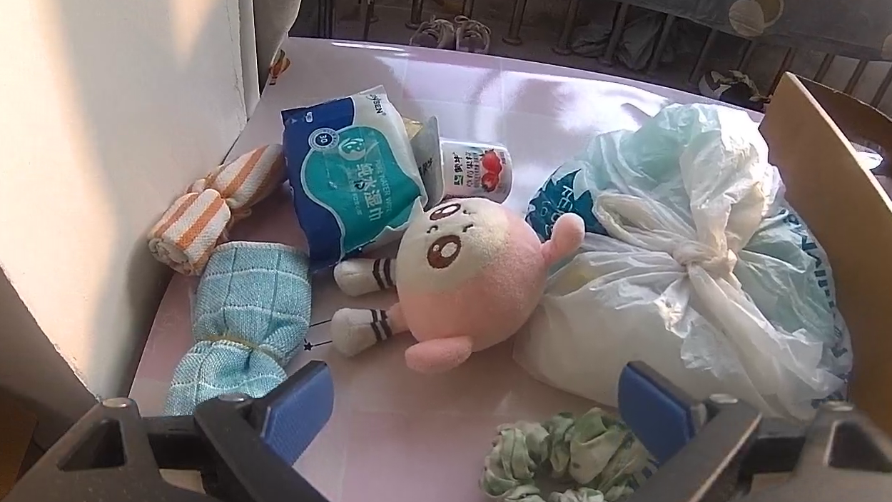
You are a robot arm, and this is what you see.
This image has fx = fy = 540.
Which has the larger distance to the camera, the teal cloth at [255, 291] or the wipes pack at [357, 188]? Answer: wipes pack
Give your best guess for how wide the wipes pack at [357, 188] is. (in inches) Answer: 3.3
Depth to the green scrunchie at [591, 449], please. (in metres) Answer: 0.228
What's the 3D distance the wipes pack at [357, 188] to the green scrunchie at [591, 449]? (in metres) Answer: 0.211
